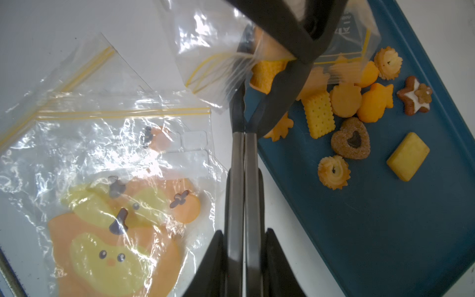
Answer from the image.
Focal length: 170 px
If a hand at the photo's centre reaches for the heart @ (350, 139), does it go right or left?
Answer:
right
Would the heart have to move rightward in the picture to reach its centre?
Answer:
no
